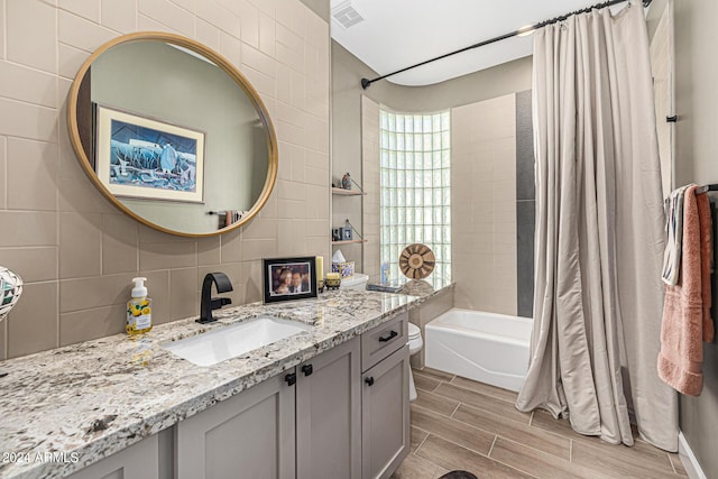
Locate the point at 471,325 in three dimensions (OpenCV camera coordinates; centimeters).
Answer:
(108, 83, 302)

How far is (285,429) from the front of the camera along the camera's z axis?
877mm

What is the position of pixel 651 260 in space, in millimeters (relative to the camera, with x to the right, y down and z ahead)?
(1578, 115, 1705)

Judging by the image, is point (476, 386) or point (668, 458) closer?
point (668, 458)

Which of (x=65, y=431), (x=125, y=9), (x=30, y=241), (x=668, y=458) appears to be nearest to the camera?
(x=65, y=431)

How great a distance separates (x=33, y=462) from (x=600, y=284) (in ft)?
7.65

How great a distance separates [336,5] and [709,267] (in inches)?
95.3

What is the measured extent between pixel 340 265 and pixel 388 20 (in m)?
1.81

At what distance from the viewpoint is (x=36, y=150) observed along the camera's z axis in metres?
0.85

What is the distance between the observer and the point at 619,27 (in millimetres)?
1862

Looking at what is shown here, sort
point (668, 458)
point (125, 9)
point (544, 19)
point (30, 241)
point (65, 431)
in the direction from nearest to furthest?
point (65, 431), point (30, 241), point (125, 9), point (668, 458), point (544, 19)

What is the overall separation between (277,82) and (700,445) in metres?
2.55

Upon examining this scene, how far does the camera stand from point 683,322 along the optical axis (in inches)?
46.5

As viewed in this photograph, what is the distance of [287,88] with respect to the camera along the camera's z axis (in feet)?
5.17

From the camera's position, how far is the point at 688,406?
5.11 feet

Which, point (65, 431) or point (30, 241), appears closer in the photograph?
point (65, 431)

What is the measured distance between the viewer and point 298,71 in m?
1.64

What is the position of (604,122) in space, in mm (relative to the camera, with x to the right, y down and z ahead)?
(1456, -693, 1875)

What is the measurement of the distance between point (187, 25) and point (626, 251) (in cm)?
243

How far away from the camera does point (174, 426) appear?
0.64 m

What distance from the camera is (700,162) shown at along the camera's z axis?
138 centimetres

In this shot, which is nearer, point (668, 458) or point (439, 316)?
point (668, 458)

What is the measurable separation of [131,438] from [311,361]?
48 centimetres
